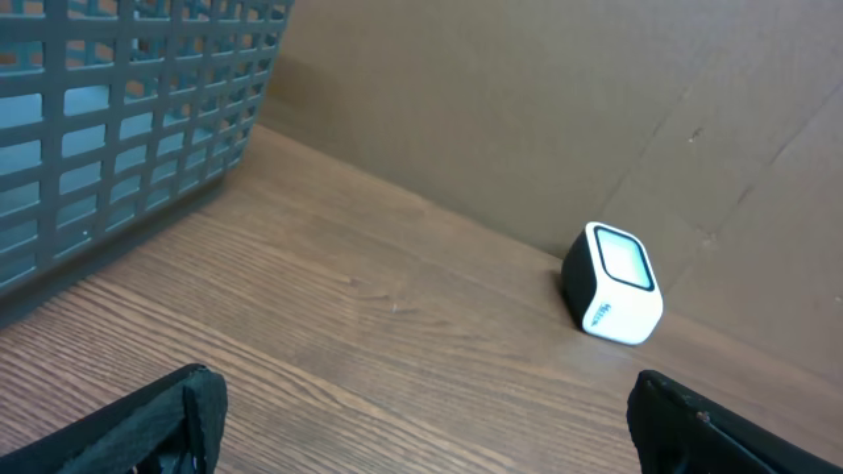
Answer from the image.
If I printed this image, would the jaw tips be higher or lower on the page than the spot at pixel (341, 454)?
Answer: higher
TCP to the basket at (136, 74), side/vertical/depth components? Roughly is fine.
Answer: 0.16 m to the left, then 0.05 m up, then 0.17 m forward
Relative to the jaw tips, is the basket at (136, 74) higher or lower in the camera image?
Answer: higher
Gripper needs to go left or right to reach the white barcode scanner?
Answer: right
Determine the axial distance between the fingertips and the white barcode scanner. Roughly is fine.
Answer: ~0.32 m
